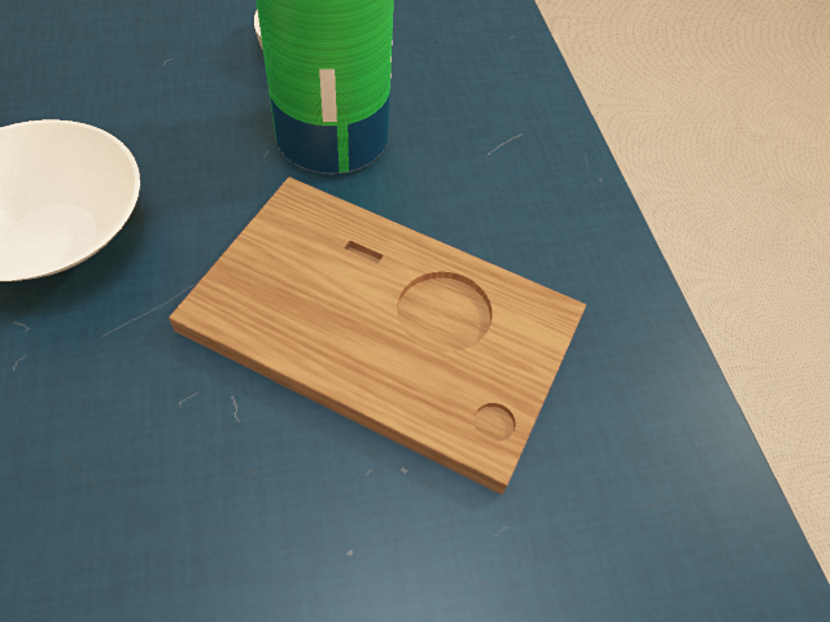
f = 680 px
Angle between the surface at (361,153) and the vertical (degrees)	0
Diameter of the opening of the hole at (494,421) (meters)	0.018
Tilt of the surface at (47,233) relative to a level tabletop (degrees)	0
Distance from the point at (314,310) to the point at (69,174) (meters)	0.157
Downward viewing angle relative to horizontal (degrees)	57
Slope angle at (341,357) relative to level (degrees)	0
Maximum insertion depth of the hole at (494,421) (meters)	0.004
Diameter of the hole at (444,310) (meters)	0.046
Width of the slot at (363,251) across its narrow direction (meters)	0.006
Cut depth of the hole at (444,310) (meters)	0.005
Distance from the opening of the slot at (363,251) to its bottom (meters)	0.005
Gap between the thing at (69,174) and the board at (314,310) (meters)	0.043
